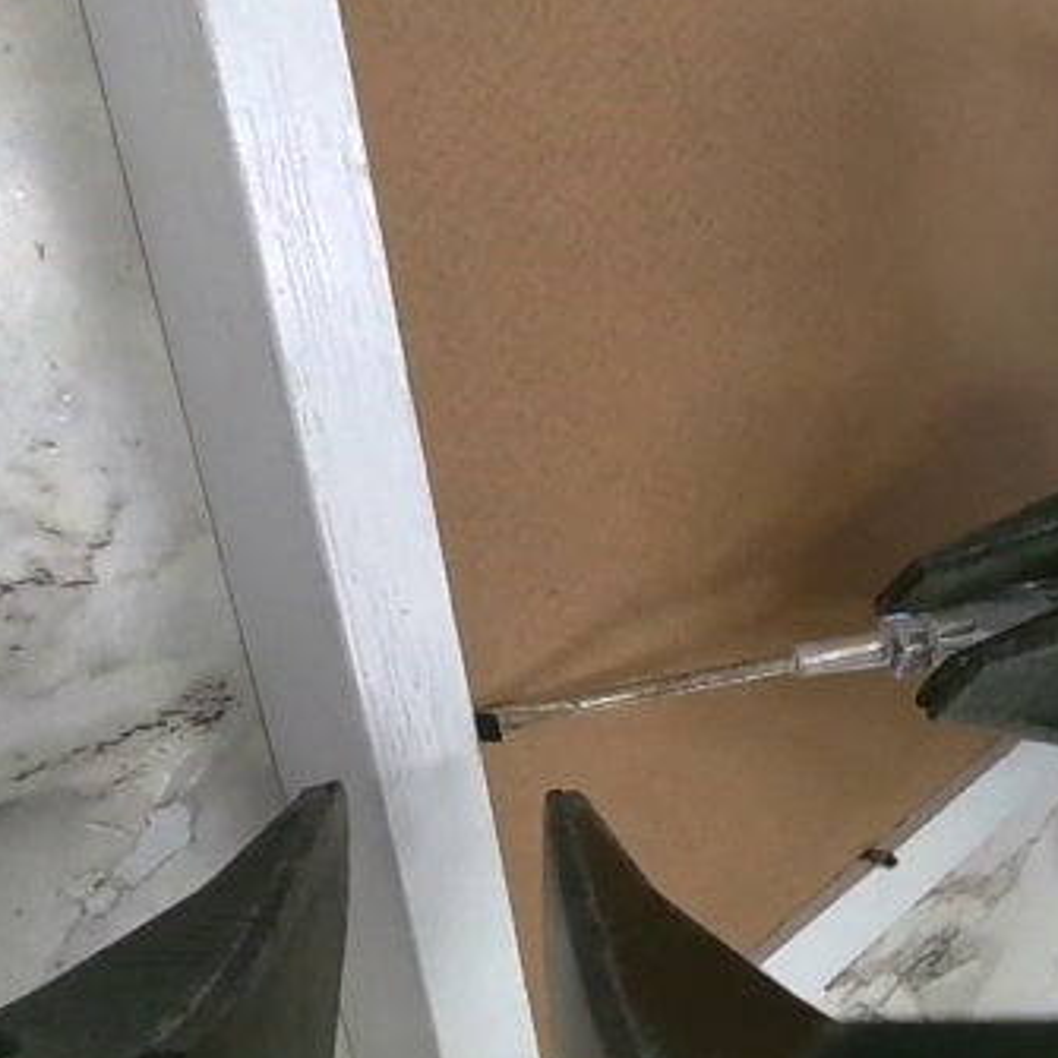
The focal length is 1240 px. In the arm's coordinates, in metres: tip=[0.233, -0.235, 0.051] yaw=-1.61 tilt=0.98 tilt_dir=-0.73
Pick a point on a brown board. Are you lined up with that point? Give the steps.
Brown board: at (816, 210)
Where the gripper would land, going straight down: (336, 780)
Offset right in the image ≈ 0.101 m
Offset up in the image ≈ 0.083 m
Image right, in the arm's axes = (cos(yaw), sin(yaw)) = (cos(-1.61), sin(-1.61)) = (-0.039, -0.999)
Image up, in the arm's axes = (-sin(yaw), cos(yaw)) = (0.999, -0.039)
Move = offset right * image right + offset up * image up = 0.101 * (-0.039, -0.999) + 0.083 * (0.999, -0.039) = (0.079, -0.104) m
Target = tip + move = (0.233, -0.235) + (0.079, -0.104) = (0.312, -0.339) m
Distance to move = sqrt(0.079^2 + (-0.104)^2) = 0.131 m
Lined up (within 0.02 m)? 0.131 >= 0.02, so no
